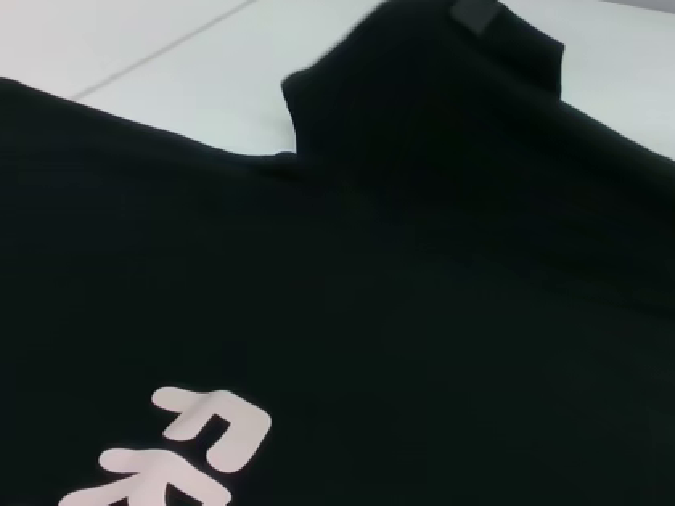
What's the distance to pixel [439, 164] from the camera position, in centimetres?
48cm

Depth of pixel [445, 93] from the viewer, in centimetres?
47cm

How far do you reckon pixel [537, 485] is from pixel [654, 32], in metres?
0.52m

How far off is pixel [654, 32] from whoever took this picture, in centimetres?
75cm

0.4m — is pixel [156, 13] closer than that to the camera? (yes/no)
no

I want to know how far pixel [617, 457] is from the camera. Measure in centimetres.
34cm

